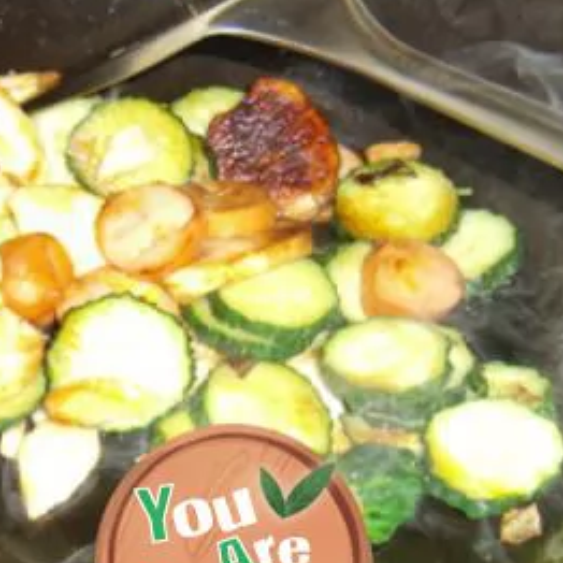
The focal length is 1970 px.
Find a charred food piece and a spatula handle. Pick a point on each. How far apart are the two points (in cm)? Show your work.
Charred food piece: at (278, 147), depth ≈ 55.0 cm
Spatula handle: at (521, 121), depth ≈ 51.9 cm
Gap in the image plane ≈ 6.3 cm
Depth gap = 55.0 − 51.9 = 3.1 cm
Straight-line distance = √(gap in the image plane² + depth gap²) = √(6.3² + 3.1²) = 7.0 cm
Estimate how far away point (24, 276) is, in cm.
51.2
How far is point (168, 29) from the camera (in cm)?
57.7
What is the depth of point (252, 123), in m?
0.554
